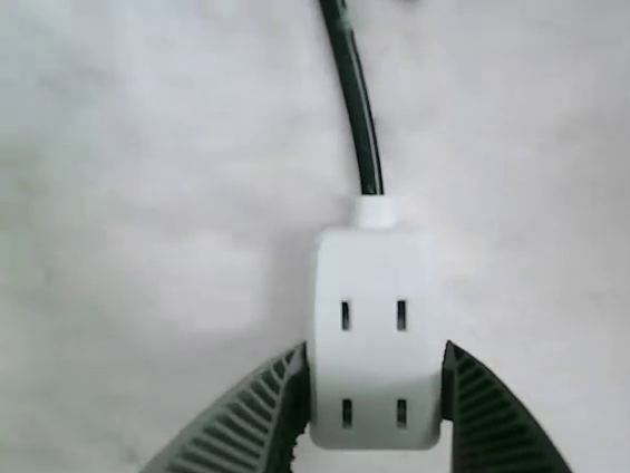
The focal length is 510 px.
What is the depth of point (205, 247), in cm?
11.5
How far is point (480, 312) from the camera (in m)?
0.121
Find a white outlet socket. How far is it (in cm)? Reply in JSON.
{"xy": [374, 336], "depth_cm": 11.0}
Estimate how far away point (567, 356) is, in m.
0.126
